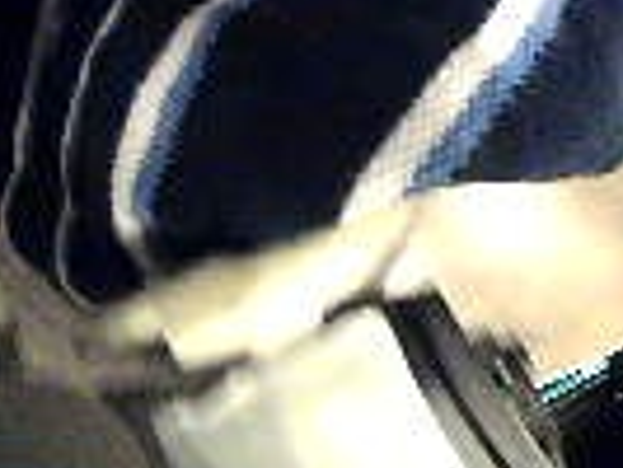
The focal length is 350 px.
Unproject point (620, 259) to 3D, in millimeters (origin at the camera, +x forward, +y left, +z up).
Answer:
(85, -96, -12)

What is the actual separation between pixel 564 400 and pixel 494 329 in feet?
0.656

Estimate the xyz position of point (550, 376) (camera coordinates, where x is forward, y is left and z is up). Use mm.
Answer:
(111, -84, -59)

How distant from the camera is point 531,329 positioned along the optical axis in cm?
9.9

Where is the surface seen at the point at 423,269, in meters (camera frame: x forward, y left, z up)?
(0.088, -0.028, -0.009)

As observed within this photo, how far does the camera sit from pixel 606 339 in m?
0.102

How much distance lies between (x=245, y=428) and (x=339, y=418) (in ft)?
0.107

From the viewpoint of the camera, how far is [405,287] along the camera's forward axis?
91 mm

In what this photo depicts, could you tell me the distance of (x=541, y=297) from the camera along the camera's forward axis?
9.2 cm

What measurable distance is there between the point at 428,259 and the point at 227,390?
0.244ft

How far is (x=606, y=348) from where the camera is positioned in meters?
0.105

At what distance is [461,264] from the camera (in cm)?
8.7

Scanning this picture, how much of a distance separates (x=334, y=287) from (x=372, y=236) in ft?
0.056

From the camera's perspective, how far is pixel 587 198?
0.076 m

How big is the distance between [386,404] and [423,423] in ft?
0.067

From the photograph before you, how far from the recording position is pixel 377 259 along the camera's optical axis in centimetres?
8.8

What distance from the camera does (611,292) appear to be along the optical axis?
0.299 ft
